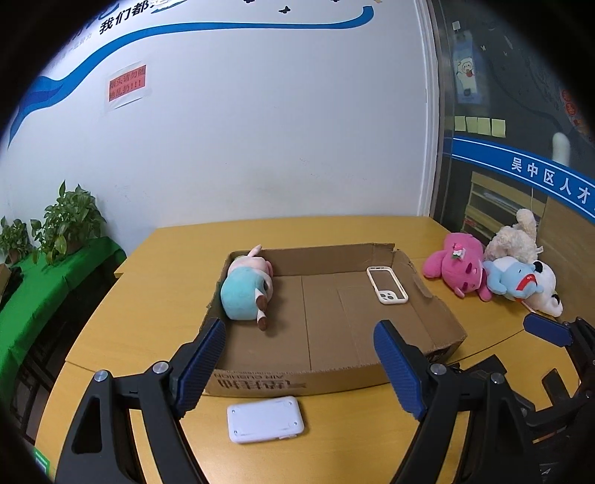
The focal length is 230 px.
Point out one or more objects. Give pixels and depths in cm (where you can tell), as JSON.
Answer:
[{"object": "teal-and-pink plush", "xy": [245, 289], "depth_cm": 40.7}, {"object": "cream plush", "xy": [515, 238]}, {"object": "shallow cardboard box", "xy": [439, 317], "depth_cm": 38.0}, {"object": "pink plush", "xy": [459, 266], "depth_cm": 47.5}, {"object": "phone case", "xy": [387, 285], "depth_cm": 54.3}, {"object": "blue plush", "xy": [515, 281]}]

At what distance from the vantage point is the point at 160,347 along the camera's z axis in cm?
37.9

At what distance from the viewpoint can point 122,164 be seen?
756 millimetres

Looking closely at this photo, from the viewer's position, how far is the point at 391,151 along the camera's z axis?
2.835ft

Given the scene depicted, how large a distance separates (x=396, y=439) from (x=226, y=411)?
0.262 meters

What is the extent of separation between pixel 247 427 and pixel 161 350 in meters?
0.249

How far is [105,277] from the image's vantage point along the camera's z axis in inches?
35.97

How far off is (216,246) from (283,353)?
49.8cm

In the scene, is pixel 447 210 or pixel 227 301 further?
pixel 447 210

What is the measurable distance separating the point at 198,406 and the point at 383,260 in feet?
1.811

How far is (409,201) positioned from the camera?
988 millimetres

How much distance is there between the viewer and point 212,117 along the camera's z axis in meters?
0.735

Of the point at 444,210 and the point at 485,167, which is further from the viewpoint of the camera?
the point at 444,210

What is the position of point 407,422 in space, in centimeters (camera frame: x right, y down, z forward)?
(16.6, 25.2, 25.4)

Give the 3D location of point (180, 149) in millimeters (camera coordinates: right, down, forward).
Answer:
(-494, -448, 781)

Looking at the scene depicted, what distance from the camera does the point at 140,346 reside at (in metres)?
0.371

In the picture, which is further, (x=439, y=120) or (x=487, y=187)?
(x=439, y=120)

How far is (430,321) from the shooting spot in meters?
0.405
